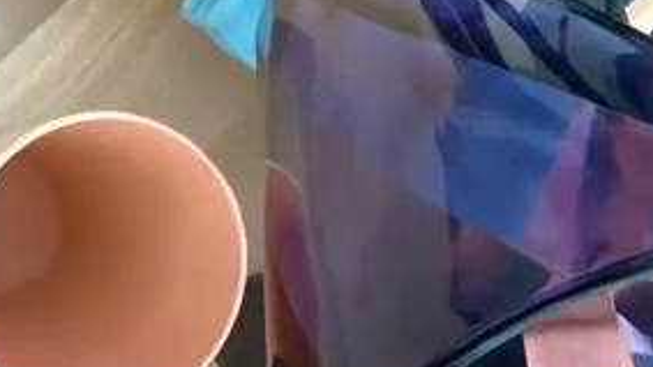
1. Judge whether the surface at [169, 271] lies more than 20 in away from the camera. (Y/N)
N
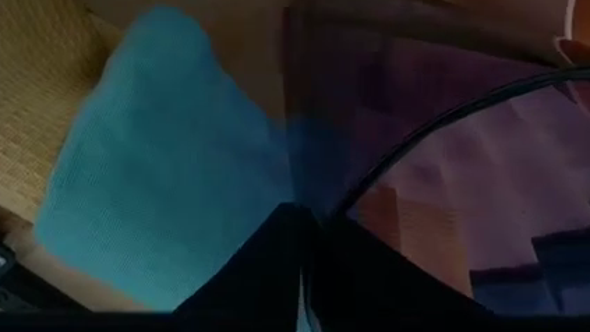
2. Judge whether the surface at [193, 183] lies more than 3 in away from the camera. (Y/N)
Y
